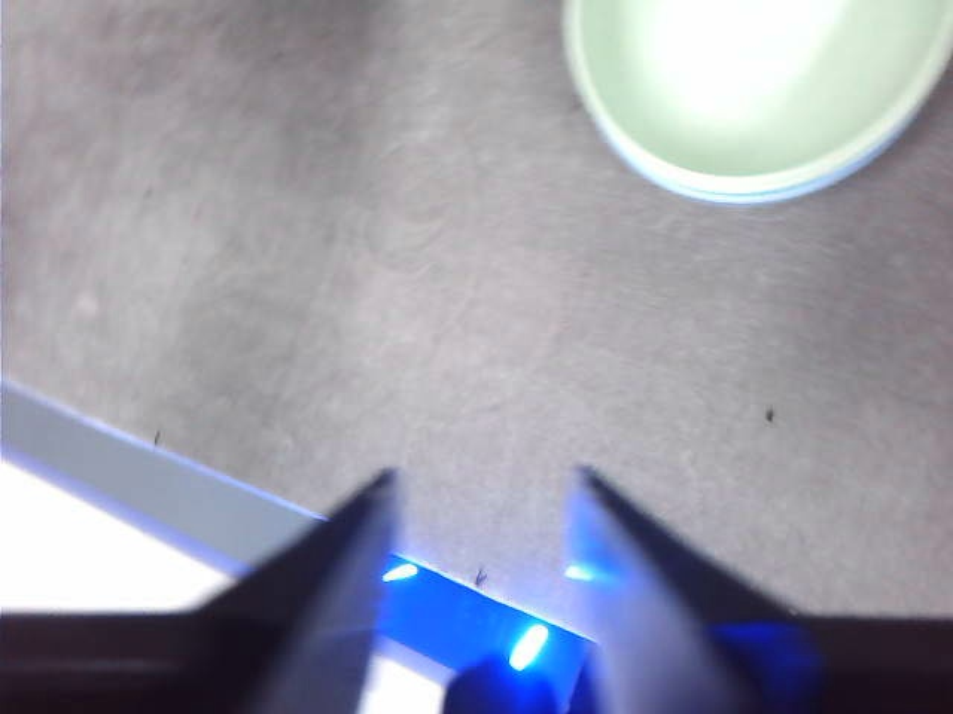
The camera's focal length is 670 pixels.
- Relative to the gripper's current aim, how far over and up or down is the blue light at x=405, y=571? Answer in inches. Digits only. Positive means right and down.
= -1.7, +6.6
